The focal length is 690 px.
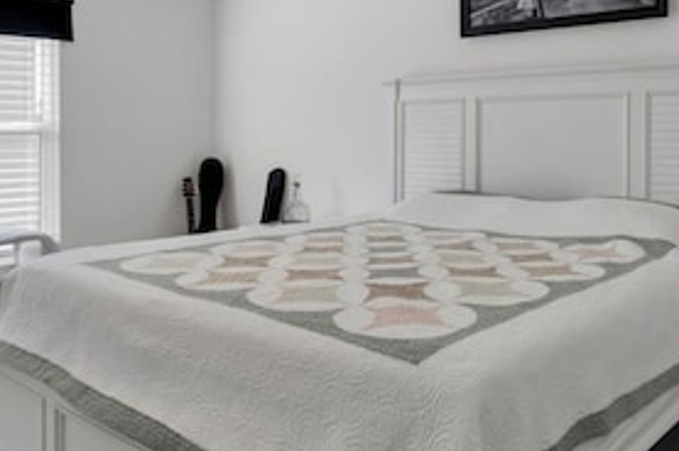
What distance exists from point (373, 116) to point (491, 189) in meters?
0.99

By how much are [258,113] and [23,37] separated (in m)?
1.51

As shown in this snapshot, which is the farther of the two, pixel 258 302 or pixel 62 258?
pixel 62 258

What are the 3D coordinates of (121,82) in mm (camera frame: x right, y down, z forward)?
(-1435, -987, 4789)

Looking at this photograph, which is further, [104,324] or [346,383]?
[104,324]

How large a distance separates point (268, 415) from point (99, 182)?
11.8 ft

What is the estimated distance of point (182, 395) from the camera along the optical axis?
1.71 meters

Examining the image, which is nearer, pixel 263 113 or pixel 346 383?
pixel 346 383

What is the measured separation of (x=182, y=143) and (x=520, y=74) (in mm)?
2731

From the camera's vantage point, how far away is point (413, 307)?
171 centimetres

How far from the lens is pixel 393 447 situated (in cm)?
127

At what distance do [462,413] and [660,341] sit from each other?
0.89m

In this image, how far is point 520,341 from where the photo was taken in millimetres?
1442

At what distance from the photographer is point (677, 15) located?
9.39ft

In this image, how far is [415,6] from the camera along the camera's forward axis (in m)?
3.91

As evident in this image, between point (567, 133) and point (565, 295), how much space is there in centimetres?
164

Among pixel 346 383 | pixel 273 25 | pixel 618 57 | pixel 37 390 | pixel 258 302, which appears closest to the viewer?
pixel 346 383

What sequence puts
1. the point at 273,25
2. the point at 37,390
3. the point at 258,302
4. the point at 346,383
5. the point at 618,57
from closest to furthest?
the point at 346,383 < the point at 258,302 < the point at 37,390 < the point at 618,57 < the point at 273,25

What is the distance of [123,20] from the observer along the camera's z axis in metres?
4.74

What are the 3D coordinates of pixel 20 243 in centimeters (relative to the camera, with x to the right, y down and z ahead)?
(-170, 7, 405)

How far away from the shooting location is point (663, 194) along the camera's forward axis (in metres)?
2.90

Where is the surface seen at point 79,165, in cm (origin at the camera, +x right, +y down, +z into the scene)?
(-163, -41, 465)

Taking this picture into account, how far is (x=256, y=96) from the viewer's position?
497 centimetres
